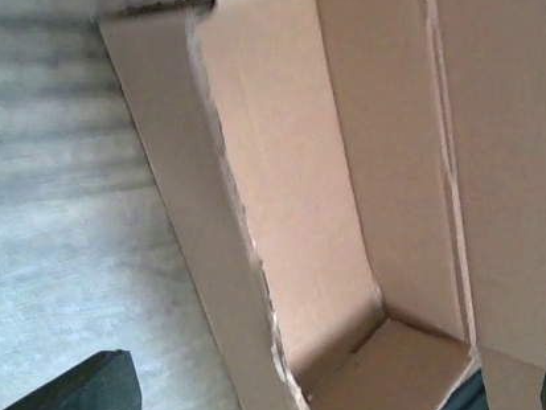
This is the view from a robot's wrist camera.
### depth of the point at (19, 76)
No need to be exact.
14 cm

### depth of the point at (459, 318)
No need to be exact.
23 cm

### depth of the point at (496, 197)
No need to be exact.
18 cm

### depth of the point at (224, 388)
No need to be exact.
21 cm

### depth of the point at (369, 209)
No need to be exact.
24 cm

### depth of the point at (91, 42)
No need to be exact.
15 cm

